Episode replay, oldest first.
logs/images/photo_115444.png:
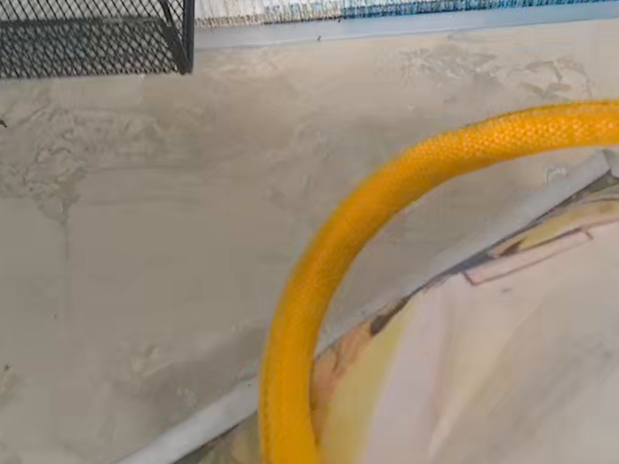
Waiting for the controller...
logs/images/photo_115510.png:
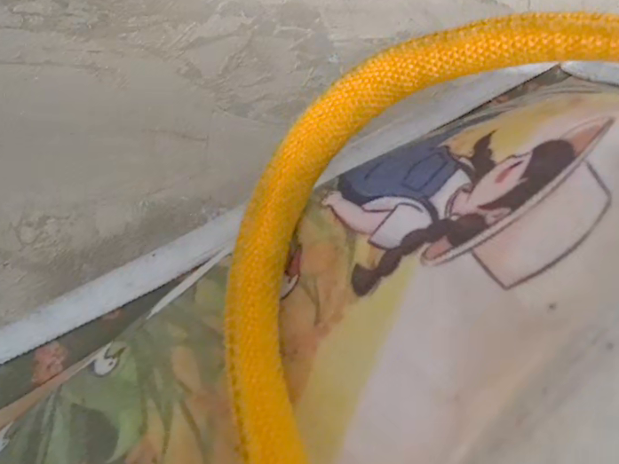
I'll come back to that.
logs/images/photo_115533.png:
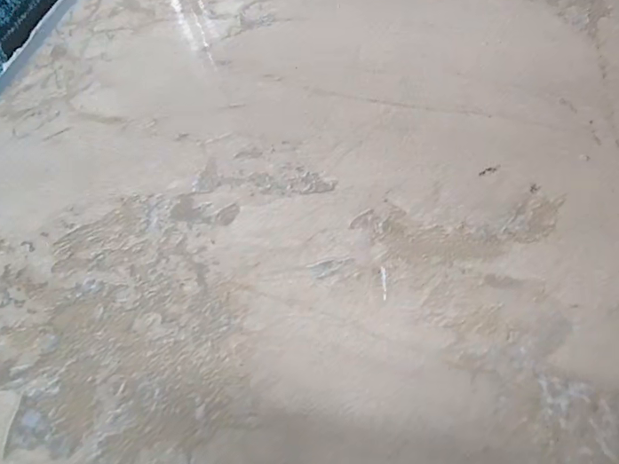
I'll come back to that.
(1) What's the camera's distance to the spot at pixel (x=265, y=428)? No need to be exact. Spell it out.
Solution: Eighteen centimetres
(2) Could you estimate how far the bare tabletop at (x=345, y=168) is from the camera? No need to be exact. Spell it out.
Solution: Twenty-three centimetres
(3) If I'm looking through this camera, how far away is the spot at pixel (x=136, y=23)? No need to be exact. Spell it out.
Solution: Thirty-one centimetres
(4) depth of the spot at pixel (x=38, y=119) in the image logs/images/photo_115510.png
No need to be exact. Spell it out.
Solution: Thirty-eight centimetres
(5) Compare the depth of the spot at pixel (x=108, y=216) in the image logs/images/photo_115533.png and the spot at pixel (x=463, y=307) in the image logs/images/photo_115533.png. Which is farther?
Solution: The spot at pixel (x=108, y=216) in the image logs/images/photo_115533.png
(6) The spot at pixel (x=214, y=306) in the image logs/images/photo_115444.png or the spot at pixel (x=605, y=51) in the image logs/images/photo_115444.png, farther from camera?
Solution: The spot at pixel (x=605, y=51) in the image logs/images/photo_115444.png
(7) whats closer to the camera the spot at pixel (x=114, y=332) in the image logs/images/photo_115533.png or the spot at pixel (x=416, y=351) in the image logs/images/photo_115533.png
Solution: The spot at pixel (x=416, y=351) in the image logs/images/photo_115533.png
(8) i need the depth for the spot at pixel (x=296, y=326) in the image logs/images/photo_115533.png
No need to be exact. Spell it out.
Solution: Twenty centimetres
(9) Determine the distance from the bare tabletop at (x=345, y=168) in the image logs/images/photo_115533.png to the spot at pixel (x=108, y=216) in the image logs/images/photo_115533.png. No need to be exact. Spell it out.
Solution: Nine centimetres
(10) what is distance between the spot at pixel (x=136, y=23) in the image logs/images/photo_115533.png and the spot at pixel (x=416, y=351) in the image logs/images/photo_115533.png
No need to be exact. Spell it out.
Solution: Twenty-two centimetres
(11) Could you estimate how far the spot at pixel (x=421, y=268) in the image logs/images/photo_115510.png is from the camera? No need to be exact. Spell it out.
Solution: Fourteen centimetres
